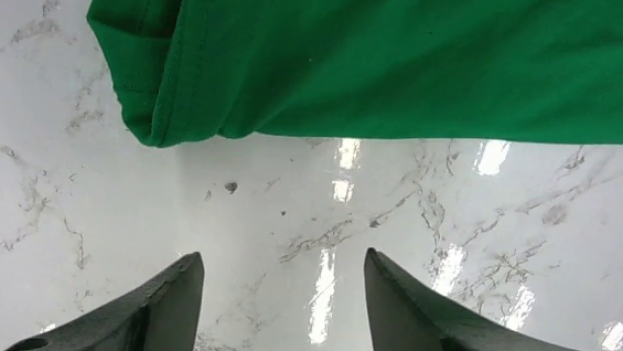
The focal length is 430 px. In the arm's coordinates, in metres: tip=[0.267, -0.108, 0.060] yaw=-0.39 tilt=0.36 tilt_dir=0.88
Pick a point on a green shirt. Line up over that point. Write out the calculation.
Green shirt: pixel (502, 41)
Going straight down, the gripper lands at: (270, 193)
Error right in the picture ≈ 0.089 m
Error up in the picture ≈ 0.063 m
Picture right, in the arm's axes = (cos(yaw), sin(yaw)) = (cos(-0.39), sin(-0.39)) = (0.925, -0.380)
Picture up, in the arm's axes = (-sin(yaw), cos(yaw)) = (0.380, 0.925)
Move = error right * picture right + error up * picture up = 0.089 * (0.925, -0.380) + 0.063 * (0.380, 0.925) = (0.106, 0.024) m
Goal = tip + move = (0.267, -0.108) + (0.106, 0.024) = (0.373, -0.084) m
Distance to move = sqrt(0.106^2 + 0.024^2) = 0.109 m
Lined up to begin with (within 0.02 m)? 0.109 >= 0.02, so no
